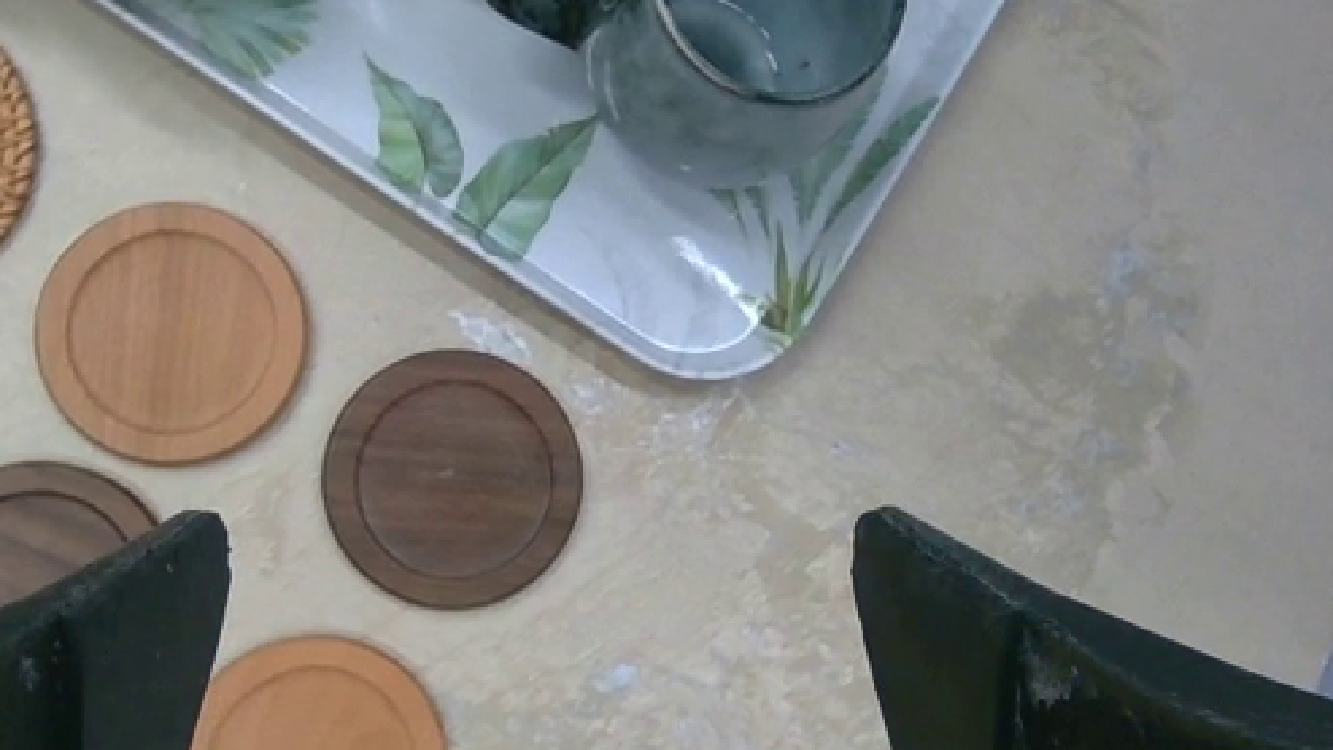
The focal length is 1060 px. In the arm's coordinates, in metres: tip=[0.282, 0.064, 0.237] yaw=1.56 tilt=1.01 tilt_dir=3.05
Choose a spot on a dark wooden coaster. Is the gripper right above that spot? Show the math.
Dark wooden coaster: pixel (454, 457)
Spot straight below the gripper: (459, 530)
Error right in the picture ~ -0.001 m
Error up in the picture ~ 0.026 m
Picture right, in the arm's axes = (cos(yaw), sin(yaw)) = (cos(1.56), sin(1.56)) = (0.011, 1.000)
Picture up, in the arm's axes = (-sin(yaw), cos(yaw)) = (-1.000, 0.011)
Move = error right * picture right + error up * picture up = -0.001 * (0.011, 1.000) + 0.026 * (-1.000, 0.011) = (-0.026, -0.001) m
New position = tip + move = (0.282, 0.064) + (-0.026, -0.001) = (0.256, 0.063) m
Distance to move = sqrt((-0.026)**2 + (-0.001)**2) = 0.026 m
Lined up (within 0.02 m)? 0.026 >= 0.02, so no
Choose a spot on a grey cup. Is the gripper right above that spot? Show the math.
Grey cup: pixel (735, 22)
Spot straight below the gripper: (459, 530)
Error right in the picture ~ 0.099 m
Error up in the picture ~ 0.185 m
Picture right, in the arm's axes = (cos(yaw), sin(yaw)) = (cos(1.56), sin(1.56)) = (0.011, 1.000)
Picture up, in the arm's axes = (-sin(yaw), cos(yaw)) = (-1.000, 0.011)
Move = error right * picture right + error up * picture up = 0.099 * (0.011, 1.000) + 0.185 * (-1.000, 0.011) = (-0.184, 0.101) m
New position = tip + move = (0.282, 0.064) + (-0.184, 0.101) = (0.098, 0.165) m
Distance to move = sqrt((-0.184)**2 + 0.101**2) = 0.210 m
Lined up (within 0.02 m)? 0.210 >= 0.02, so no
